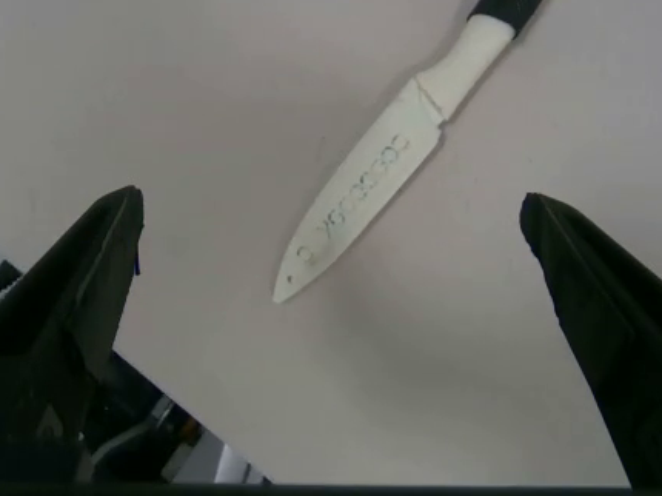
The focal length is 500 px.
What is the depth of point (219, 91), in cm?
23.4
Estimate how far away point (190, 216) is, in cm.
23.3
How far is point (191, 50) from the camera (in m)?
0.237
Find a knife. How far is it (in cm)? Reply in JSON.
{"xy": [397, 142], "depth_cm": 21.4}
